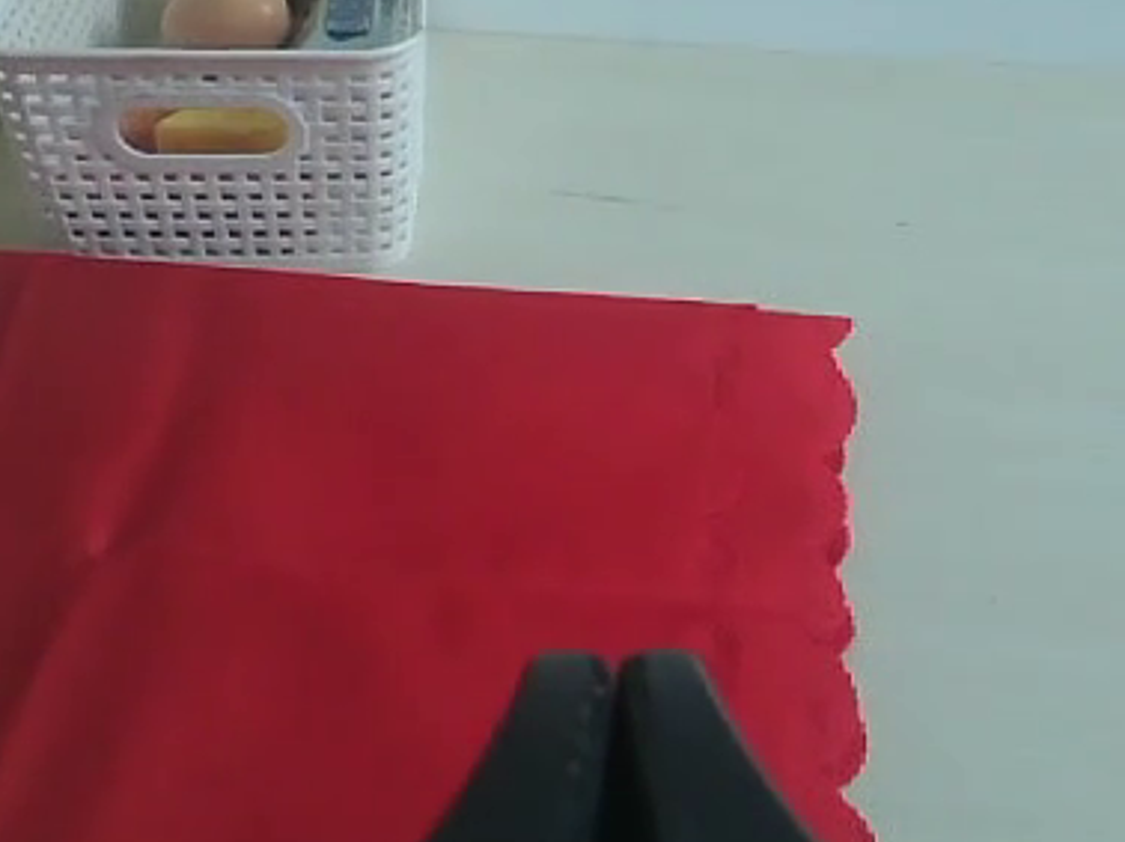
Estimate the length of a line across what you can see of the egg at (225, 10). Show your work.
Physical span ≈ 4.9 cm
Edges: (165, 10), (287, 10)
Span in the image = 287 − 165 = 122 px
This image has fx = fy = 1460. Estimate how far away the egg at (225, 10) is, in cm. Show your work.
Depth = focal length × physical span / span in the image = 1460 × 4.9 / 122 = 58.6 cm
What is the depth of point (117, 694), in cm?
36.9
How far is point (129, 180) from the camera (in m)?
0.50
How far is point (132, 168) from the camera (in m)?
0.49
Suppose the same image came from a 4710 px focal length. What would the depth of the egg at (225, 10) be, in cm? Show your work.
Depth = focal length × physical span / span in the image = 4710 × 4.9 / 122 = 189.2 cm
